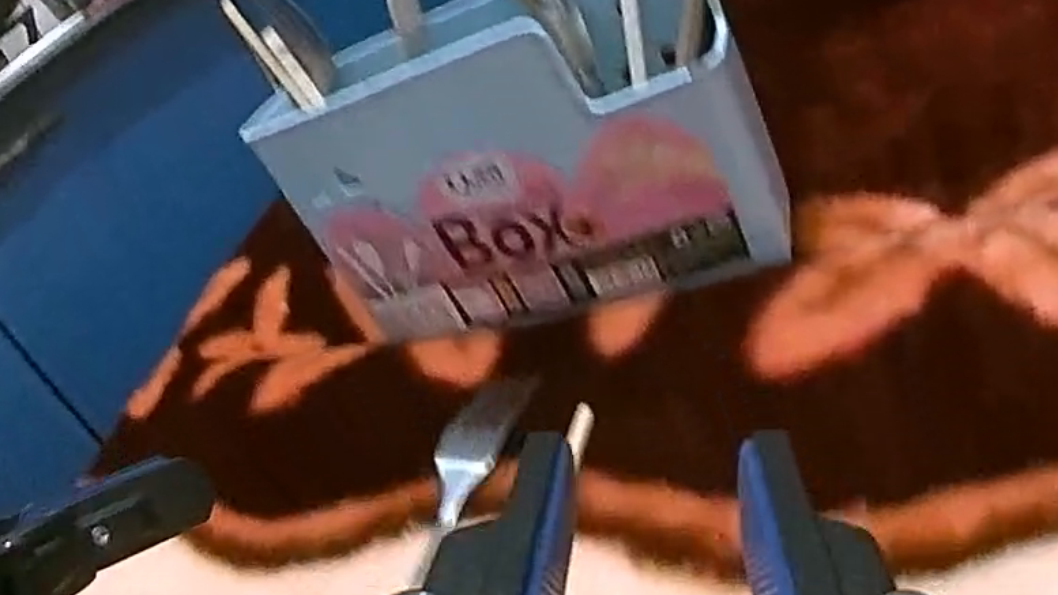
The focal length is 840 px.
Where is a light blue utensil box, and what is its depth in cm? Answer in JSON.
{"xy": [462, 181], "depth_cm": 29.4}
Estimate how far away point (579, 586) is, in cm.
21.7
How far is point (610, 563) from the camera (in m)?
0.22
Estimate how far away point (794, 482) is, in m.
0.10
